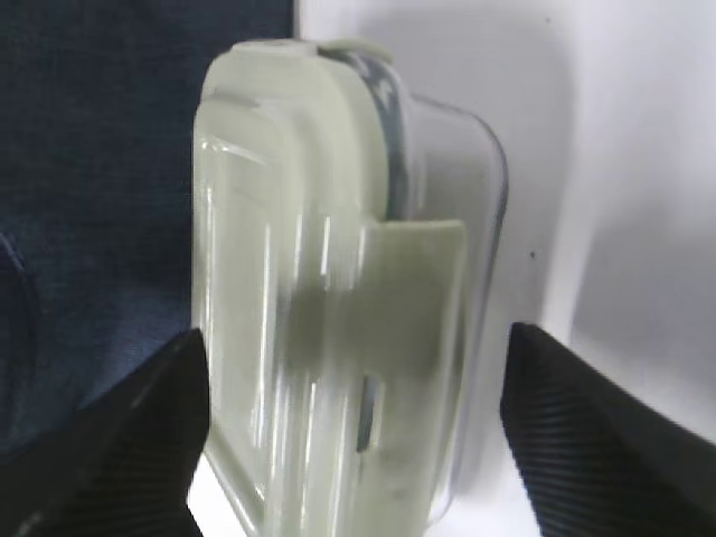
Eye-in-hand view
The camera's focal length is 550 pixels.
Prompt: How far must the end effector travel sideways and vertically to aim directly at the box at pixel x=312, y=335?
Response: Left by 0.9 cm, then up by 0.5 cm.

